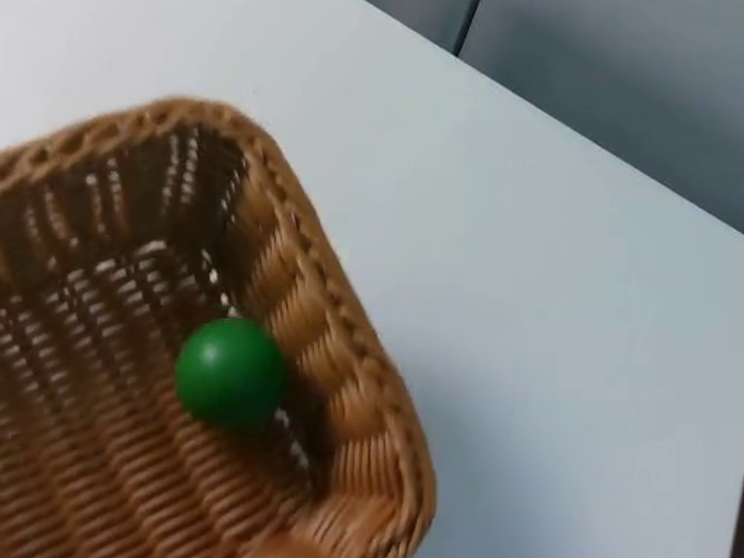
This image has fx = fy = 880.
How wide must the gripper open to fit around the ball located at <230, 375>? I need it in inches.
Probably around 1.8 in.
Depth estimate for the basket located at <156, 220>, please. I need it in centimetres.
Depth: 40.6 cm.
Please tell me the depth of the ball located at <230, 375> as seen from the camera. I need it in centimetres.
It's 38.1 cm away.
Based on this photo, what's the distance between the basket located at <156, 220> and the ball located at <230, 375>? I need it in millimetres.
They're about 83 mm apart.
